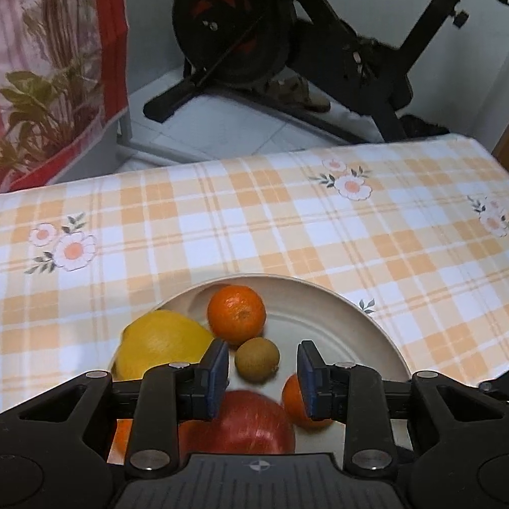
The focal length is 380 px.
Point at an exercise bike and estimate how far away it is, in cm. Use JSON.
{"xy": [320, 44], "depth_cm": 98.7}
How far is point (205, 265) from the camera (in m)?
0.293
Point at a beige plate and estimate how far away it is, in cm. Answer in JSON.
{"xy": [370, 337], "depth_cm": 24.9}
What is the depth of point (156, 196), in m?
0.331
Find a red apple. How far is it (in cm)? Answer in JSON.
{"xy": [249, 428], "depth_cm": 16.3}
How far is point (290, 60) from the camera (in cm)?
110.6
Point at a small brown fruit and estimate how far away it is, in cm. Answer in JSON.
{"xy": [257, 359], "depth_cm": 22.5}
